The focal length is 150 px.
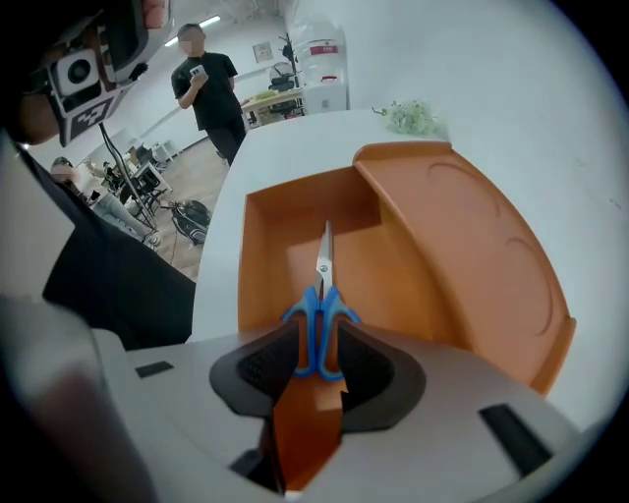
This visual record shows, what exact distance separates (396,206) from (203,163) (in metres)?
3.553

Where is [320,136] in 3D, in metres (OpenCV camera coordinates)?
(0.010, -0.292, 0.329)

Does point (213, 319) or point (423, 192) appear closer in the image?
point (423, 192)

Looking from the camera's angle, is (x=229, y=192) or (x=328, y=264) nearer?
(x=328, y=264)

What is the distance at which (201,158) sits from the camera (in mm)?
2447

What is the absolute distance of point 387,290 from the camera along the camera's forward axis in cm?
13.0

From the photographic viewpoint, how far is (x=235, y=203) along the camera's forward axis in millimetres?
226

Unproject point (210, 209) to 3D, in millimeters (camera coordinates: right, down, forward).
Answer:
(-1226, -457, 1477)

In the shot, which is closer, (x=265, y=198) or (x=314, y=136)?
(x=265, y=198)

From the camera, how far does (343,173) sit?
5.39 inches

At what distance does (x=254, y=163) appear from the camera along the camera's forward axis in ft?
0.957

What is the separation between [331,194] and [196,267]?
146.0 centimetres

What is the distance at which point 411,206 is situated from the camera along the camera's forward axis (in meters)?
0.096

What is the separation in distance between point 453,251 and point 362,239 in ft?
0.300

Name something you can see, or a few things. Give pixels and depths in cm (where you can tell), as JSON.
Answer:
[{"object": "box floor", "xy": [266, 247], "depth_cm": 16.4}, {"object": "person", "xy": [208, 83]}]

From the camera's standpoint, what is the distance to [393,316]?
11.9 centimetres

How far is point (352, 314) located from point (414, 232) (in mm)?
77

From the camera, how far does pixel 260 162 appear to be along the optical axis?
0.950ft
